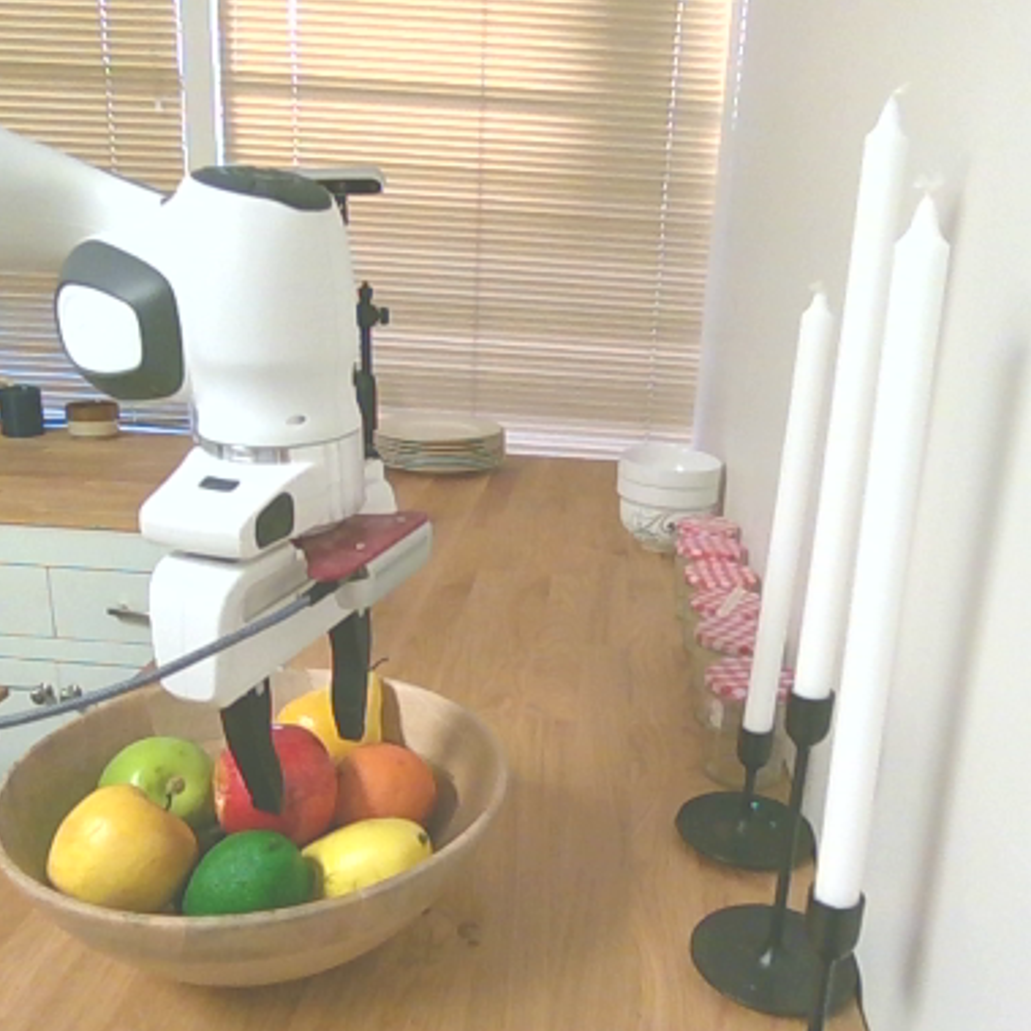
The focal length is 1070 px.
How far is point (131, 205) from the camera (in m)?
0.692
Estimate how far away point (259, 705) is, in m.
0.590
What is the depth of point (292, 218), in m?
0.513
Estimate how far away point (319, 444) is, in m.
0.554
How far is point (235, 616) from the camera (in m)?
0.546
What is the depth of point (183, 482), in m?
0.546
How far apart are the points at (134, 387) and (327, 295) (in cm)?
12.1
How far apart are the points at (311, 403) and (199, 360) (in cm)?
6.0
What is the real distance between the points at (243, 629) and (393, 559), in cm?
15.0
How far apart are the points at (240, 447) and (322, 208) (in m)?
0.126
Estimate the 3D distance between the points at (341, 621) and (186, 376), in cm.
18.4
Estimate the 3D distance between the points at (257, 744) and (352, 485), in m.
0.155
